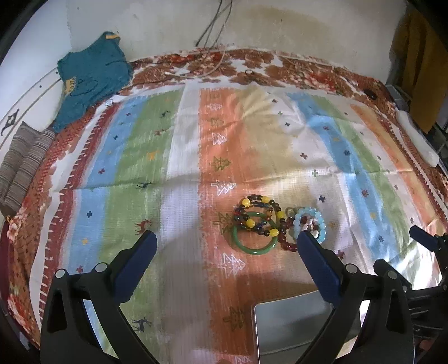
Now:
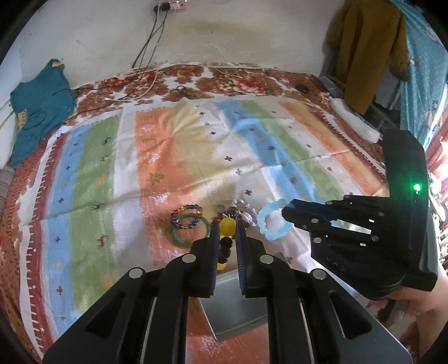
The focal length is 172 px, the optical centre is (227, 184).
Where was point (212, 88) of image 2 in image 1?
[282, 78]
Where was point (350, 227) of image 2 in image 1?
[407, 255]
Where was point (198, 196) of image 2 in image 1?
[268, 194]
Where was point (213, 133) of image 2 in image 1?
[287, 124]
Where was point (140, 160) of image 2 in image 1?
[203, 141]
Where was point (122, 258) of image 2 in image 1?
[165, 251]
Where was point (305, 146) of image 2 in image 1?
[376, 157]
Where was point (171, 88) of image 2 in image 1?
[239, 71]
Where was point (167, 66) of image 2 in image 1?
[233, 48]
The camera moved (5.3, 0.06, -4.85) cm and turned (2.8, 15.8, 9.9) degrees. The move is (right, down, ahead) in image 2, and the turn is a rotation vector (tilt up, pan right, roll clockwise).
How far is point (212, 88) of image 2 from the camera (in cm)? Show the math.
Same point in image 1: (282, 78)
Lens distortion: too large to triangulate
Depth by eye ≈ 71.8 cm
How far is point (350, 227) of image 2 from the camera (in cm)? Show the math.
Same point in image 1: (407, 255)
Lens distortion: too large to triangulate
Depth by eye ≈ 35.4 cm
